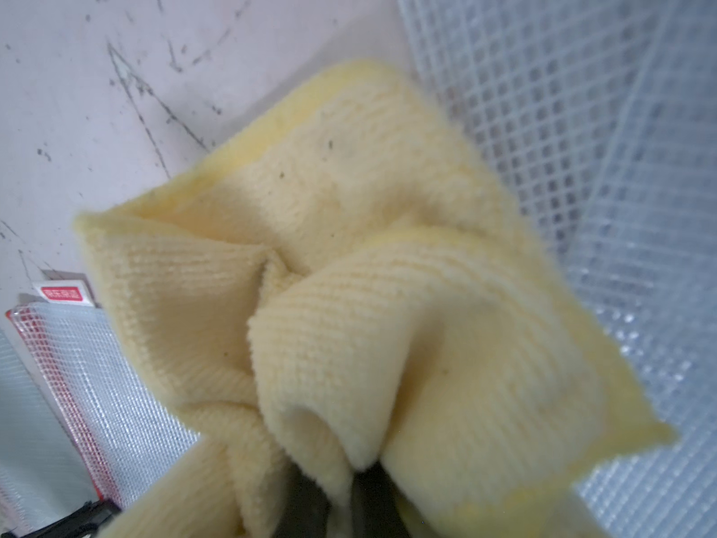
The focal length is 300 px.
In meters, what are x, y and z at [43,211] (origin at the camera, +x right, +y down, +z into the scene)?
(-0.128, -0.022, 0.111)

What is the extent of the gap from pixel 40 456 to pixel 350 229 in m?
0.289

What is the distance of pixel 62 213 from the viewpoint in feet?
0.357

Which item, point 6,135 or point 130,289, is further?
point 6,135

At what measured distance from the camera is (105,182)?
0.321 ft

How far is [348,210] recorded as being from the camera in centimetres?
6.8

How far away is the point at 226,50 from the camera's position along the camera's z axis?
7.4 cm

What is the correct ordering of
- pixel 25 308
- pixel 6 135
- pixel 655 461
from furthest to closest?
1. pixel 25 308
2. pixel 6 135
3. pixel 655 461

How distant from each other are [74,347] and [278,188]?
0.488ft

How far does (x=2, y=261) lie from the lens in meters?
0.130

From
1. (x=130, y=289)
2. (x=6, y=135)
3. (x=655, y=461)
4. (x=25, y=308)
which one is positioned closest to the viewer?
(x=130, y=289)

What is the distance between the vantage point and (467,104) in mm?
65

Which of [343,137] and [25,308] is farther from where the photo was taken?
[25,308]

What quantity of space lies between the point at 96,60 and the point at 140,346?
0.084 m

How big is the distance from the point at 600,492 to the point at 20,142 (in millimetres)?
218

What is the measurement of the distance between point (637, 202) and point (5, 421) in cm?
34.8

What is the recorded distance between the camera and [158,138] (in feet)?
0.286

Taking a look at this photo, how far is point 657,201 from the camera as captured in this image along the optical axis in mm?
62

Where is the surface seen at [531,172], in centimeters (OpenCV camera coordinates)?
(3.6, -1.9, 6.6)

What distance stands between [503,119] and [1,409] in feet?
1.068

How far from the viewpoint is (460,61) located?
62 millimetres

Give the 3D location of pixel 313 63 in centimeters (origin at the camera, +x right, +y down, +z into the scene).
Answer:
(-1.1, -4.5, 7.0)

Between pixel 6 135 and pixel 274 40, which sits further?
pixel 6 135
